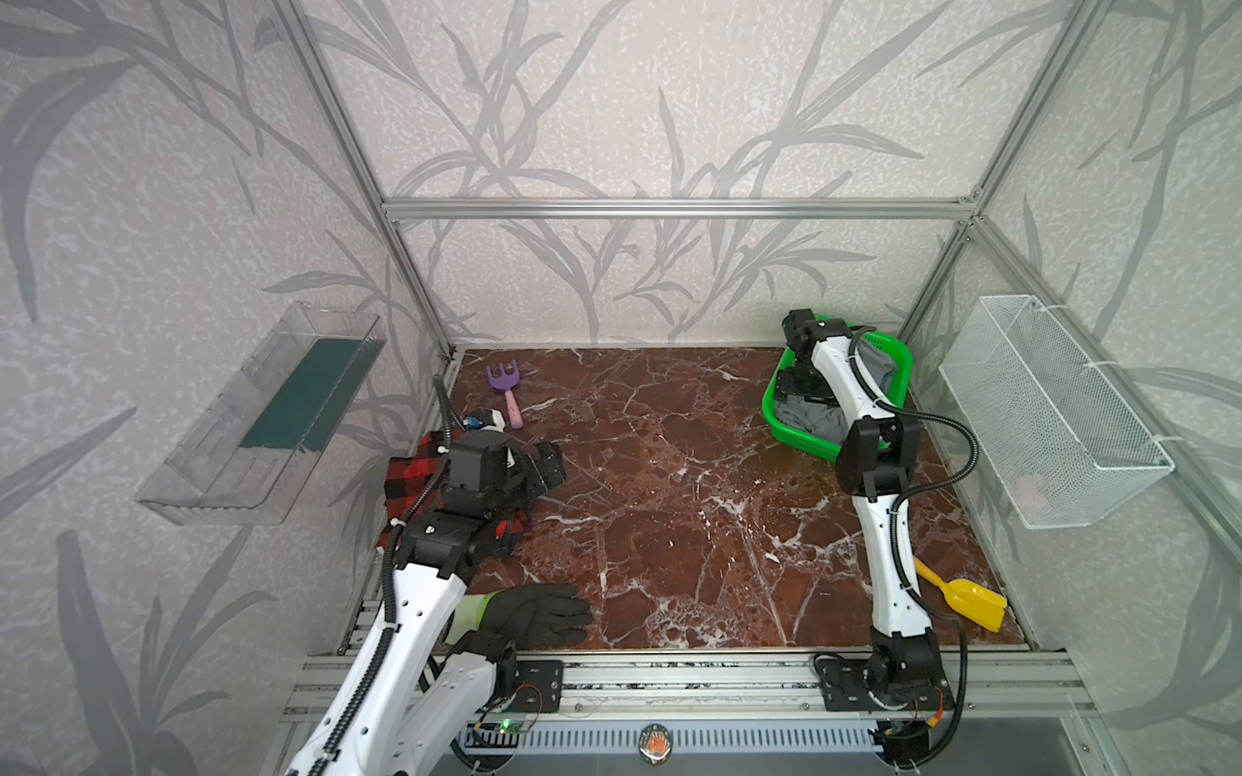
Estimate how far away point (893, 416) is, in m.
0.689
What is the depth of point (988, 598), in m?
0.831
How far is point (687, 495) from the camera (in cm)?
98.4
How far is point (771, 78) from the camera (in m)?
0.814
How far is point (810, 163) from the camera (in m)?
0.933
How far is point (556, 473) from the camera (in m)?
0.687
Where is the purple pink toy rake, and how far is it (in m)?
(506, 379), 1.170 m
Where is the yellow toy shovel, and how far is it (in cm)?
(975, 603), 83.5 cm
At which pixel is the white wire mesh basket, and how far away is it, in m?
(1056, 454), 0.788 m
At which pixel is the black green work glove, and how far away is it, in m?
(488, 623), 0.816 m
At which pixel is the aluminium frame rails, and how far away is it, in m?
(634, 687), 0.767 m
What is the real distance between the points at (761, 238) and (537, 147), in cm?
50.0
